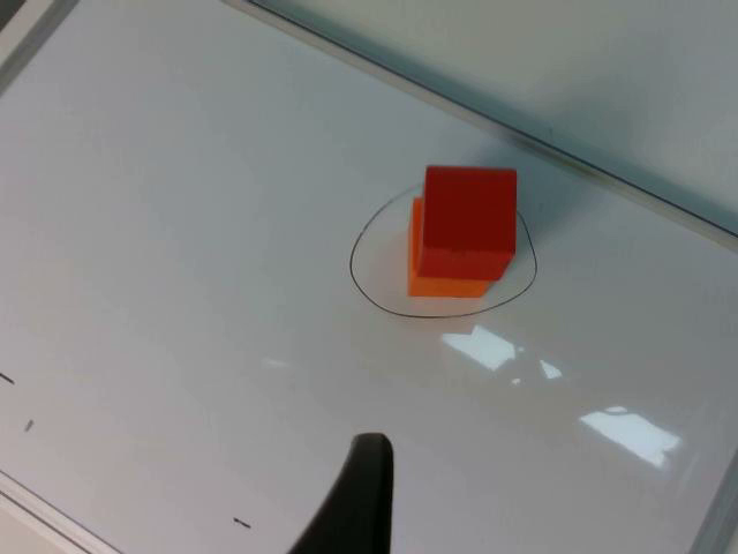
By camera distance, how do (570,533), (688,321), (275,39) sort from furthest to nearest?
(275,39)
(688,321)
(570,533)

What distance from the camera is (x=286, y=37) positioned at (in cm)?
57.1

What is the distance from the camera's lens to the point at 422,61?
0.559 m

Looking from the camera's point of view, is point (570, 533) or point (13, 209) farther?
point (13, 209)

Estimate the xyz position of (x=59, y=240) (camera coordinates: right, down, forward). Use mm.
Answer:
(-219, -34, 497)

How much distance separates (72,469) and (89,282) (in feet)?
0.431

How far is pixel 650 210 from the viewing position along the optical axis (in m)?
0.494

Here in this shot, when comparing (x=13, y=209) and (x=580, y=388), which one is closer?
(x=580, y=388)

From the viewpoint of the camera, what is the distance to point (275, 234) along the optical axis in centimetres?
49.5

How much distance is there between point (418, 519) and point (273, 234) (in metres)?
0.220

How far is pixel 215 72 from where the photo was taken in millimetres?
568

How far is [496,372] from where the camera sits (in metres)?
0.427

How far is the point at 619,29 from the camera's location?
21.68 inches

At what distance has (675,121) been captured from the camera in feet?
1.752

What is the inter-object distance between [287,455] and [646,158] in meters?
0.332

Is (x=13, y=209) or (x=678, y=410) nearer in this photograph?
(x=678, y=410)

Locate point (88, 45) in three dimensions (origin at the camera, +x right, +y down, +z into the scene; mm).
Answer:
(-235, -201, 588)

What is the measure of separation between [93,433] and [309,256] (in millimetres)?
174

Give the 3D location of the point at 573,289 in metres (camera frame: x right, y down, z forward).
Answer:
(0.129, 0.000, 0.459)

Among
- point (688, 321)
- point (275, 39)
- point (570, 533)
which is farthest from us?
point (275, 39)

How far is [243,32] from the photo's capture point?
1.926ft

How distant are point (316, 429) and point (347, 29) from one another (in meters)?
0.336

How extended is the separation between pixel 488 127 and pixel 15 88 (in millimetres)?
369
